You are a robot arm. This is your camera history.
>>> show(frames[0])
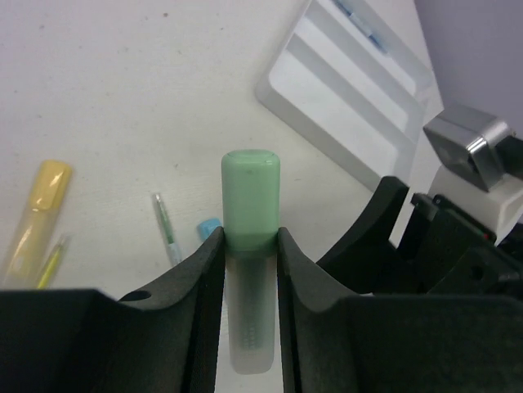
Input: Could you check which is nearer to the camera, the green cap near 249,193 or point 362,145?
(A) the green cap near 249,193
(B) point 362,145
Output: A
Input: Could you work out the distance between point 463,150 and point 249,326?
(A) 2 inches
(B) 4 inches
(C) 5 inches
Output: C
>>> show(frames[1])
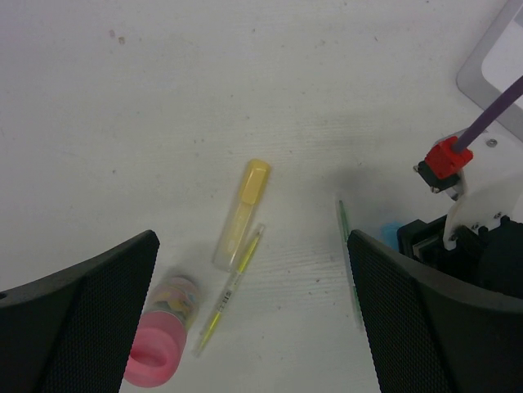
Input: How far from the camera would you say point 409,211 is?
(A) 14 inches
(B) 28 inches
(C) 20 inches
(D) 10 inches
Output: A
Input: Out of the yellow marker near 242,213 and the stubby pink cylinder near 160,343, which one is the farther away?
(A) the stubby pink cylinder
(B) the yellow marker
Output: B
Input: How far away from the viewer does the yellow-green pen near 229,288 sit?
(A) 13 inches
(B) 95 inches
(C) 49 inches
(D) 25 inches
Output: A
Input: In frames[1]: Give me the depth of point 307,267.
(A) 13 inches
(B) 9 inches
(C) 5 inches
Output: A
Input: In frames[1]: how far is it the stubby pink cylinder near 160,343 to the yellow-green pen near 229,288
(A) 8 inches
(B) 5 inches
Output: B
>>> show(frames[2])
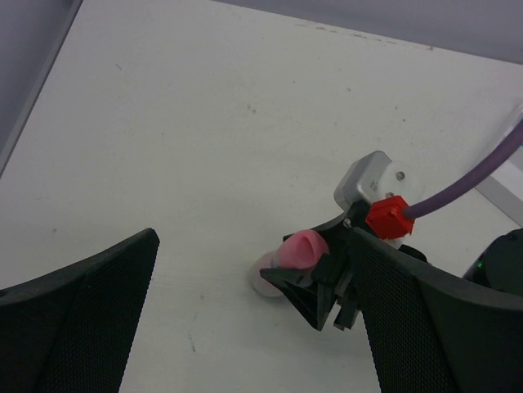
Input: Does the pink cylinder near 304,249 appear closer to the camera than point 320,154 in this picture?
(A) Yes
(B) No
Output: A
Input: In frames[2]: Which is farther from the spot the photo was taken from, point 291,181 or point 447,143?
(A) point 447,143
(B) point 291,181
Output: A
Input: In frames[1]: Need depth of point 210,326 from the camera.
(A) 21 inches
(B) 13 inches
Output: B
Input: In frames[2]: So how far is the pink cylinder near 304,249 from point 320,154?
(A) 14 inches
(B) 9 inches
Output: B
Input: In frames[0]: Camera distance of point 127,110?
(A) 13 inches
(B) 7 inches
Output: A
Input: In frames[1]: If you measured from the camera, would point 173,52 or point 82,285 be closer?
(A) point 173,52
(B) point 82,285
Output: B
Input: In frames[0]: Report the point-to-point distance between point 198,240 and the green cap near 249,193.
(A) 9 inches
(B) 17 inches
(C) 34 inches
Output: A
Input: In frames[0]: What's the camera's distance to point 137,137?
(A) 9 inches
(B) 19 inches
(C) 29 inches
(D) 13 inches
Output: D
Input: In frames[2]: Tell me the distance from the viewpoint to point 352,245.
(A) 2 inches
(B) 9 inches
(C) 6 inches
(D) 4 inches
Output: C
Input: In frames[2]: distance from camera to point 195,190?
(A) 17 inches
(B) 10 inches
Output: A
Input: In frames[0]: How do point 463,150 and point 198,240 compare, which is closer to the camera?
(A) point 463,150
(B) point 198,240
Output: A
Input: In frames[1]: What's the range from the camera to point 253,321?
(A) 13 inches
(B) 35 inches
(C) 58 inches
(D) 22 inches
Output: A
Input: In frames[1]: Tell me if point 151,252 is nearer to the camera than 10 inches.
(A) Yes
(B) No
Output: A
